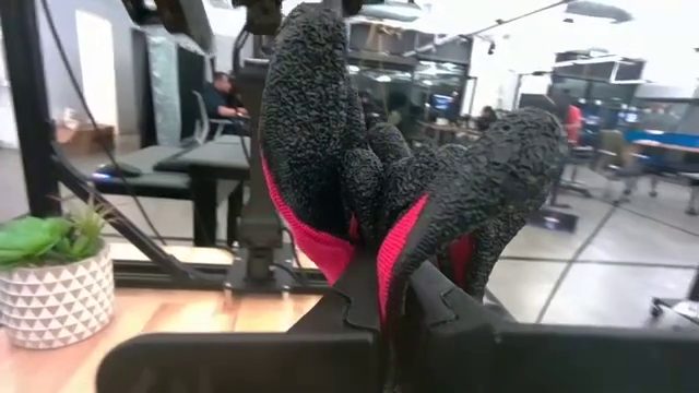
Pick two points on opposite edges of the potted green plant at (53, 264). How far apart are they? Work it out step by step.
Physical size ≈ 17.8 cm
Edge pixels: (48, 219), (62, 345)
Apparent size = √((62 - 48)² + (345 - 219)²) = 127 px
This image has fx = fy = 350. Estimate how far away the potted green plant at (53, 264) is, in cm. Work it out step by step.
Depth = focal length × physical size / apparent size = 350 × 17.8 / 127 = 49.1 cm
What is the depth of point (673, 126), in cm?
509.3
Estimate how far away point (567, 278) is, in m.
2.797
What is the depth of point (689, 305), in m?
2.227
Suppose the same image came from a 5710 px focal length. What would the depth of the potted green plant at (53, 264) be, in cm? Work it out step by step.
Depth = focal length × physical size / apparent size = 5710 × 17.8 / 127 = 800.3 cm
